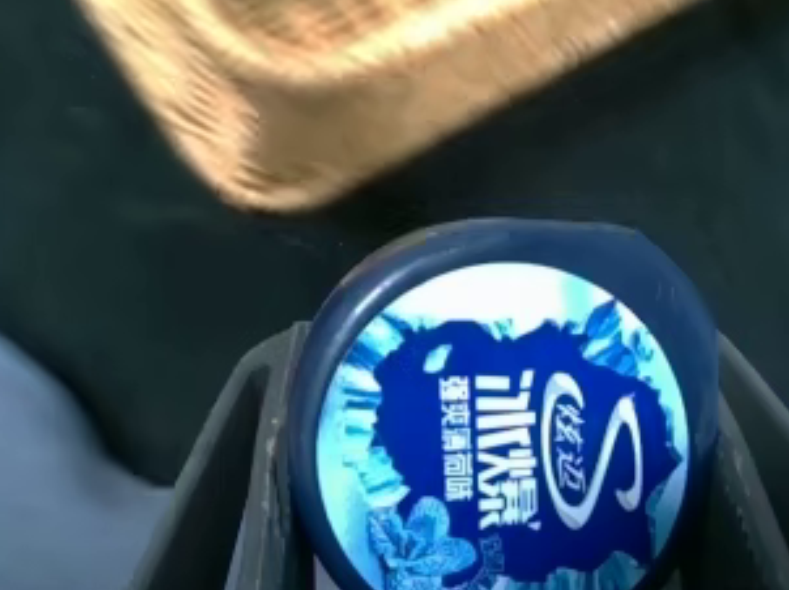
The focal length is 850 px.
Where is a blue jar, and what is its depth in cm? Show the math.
Position in the image: (505, 403)
Edges: (288, 439), (714, 439)
Size in pixels = 714 − 288 = 426 px
Actual size ≈ 4.6 cm
Distance from the camera = focal length × actual size / size in pixels = 850 × 4.6 / 426 = 9.2 cm
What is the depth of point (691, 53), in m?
0.300
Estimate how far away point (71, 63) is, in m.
0.245
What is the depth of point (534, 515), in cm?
9.0
